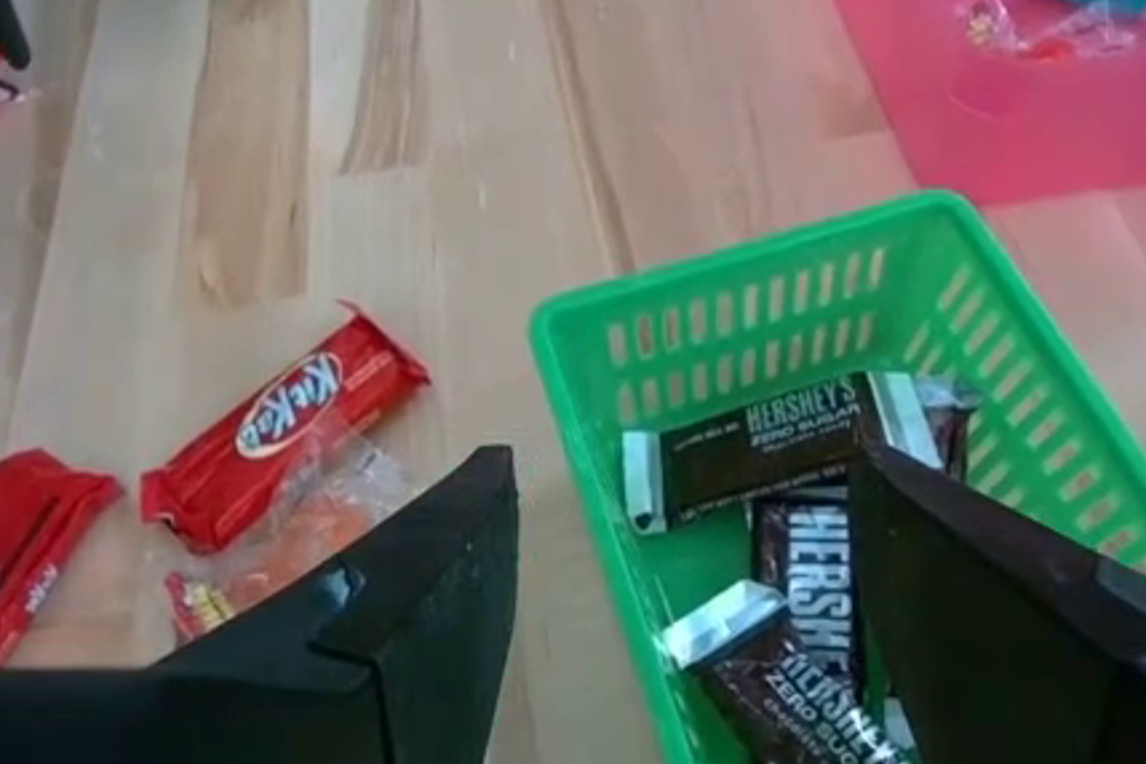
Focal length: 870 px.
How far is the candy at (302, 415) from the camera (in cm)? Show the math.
Actual span ≈ 7.5 cm
Endpoints: (166, 525), (393, 342)
Apparent span = √((393 - 166)² + (525 - 342)²) = 292 px
Distance from the camera = focal length × actual span / apparent span = 870 × 7.5 / 292 = 22.3 cm
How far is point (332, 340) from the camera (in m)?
0.250
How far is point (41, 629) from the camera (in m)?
0.221
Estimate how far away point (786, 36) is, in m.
0.331
